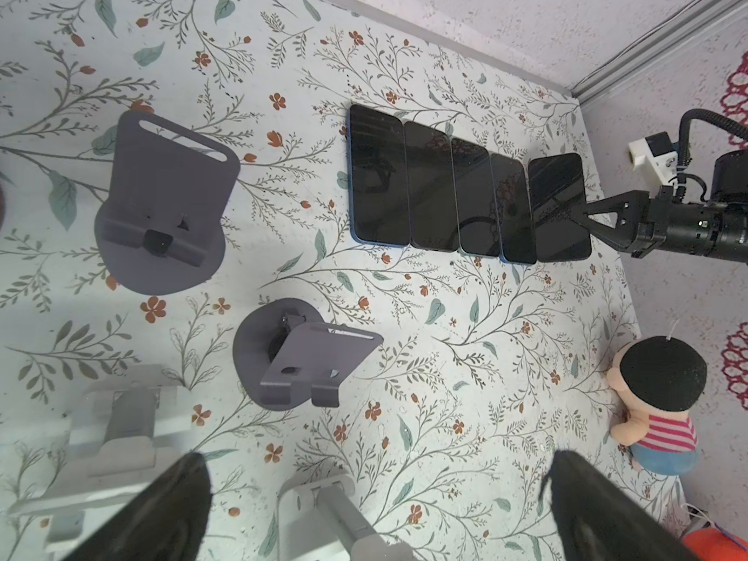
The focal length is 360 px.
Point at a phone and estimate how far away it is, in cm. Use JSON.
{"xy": [377, 169], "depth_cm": 39.2}
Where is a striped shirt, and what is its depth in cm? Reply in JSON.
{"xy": [672, 435], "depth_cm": 48.1}
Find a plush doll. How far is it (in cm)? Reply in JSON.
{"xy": [658, 372], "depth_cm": 49.0}
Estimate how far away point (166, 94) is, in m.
0.305
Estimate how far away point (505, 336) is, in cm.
45.1
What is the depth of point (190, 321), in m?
0.276
